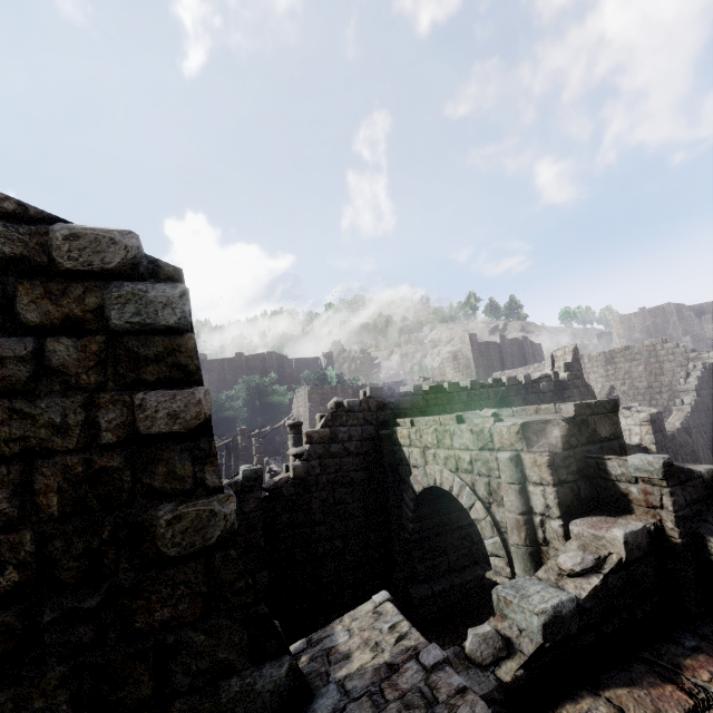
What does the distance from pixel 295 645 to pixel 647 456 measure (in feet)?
18.0

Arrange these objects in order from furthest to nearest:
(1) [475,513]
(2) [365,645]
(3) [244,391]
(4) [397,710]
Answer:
1. (3) [244,391]
2. (1) [475,513]
3. (2) [365,645]
4. (4) [397,710]

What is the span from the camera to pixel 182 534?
2.88 meters

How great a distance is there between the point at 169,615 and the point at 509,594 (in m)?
3.93

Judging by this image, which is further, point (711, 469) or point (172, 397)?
point (711, 469)

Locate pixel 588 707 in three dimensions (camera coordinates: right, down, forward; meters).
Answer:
(2.37, 3.59, 3.64)

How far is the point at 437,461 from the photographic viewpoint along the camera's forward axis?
838 cm

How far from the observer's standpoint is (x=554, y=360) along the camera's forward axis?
16500 mm

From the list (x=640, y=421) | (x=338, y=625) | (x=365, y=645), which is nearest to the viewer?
(x=365, y=645)

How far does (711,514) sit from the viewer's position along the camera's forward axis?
5199 millimetres

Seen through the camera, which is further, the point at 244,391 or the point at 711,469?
the point at 244,391

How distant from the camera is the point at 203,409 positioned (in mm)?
3105

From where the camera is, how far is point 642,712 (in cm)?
352

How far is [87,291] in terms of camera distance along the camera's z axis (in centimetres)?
297

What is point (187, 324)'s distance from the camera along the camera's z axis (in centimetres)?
323

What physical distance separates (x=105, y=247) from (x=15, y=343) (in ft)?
3.29

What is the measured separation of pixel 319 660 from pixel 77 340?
12.6 feet

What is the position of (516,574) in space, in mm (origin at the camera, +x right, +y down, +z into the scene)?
(2859, 3895, 6375)

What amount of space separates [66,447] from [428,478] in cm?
738

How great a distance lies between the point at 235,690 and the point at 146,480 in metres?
1.79

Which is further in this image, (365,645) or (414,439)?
(414,439)

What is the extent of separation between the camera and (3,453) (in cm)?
257

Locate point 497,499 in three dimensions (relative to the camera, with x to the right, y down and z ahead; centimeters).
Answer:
(266, 270, 672)
